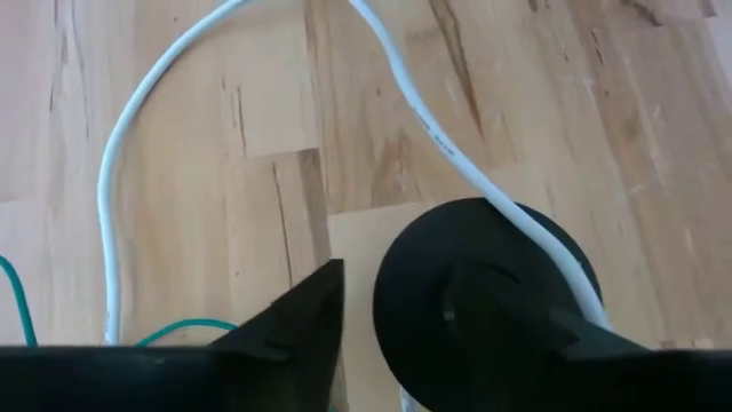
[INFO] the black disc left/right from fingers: Right 0.8 inches
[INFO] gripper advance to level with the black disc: 0.5 inches
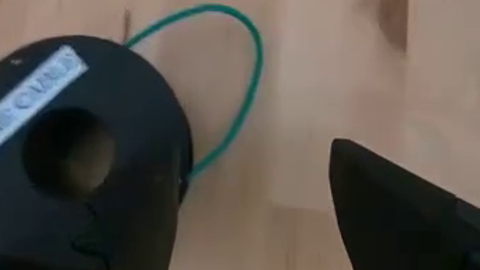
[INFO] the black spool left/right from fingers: Left 1.1 inches
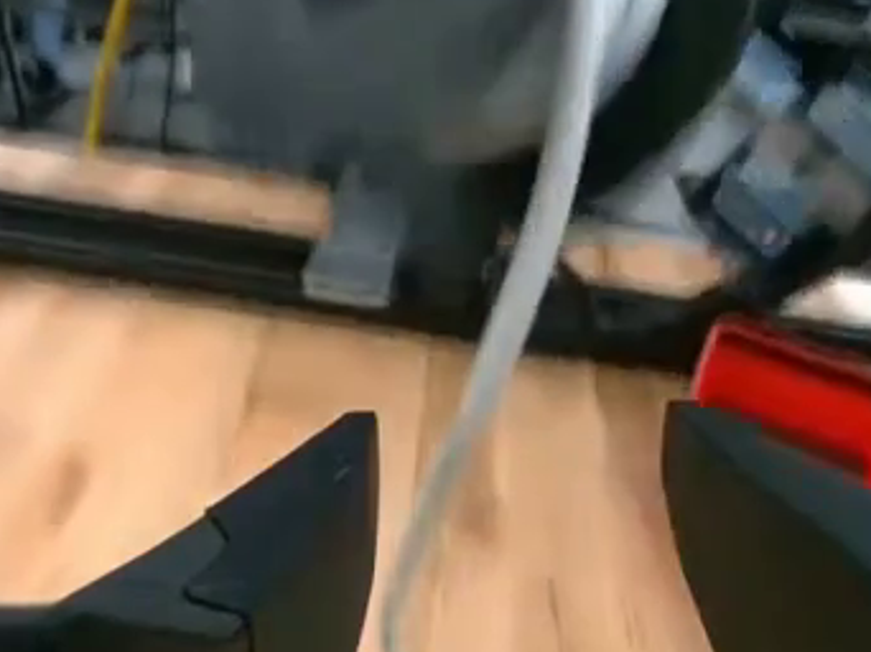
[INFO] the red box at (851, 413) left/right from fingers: Right 8.2 inches
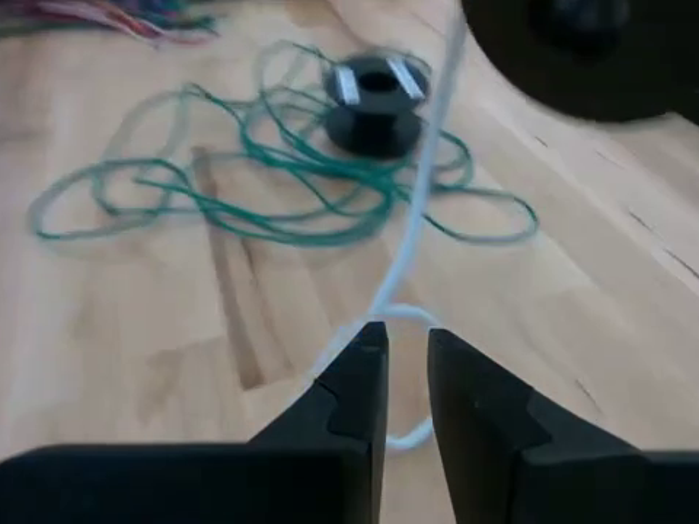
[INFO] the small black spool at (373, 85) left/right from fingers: Left 0.2 inches
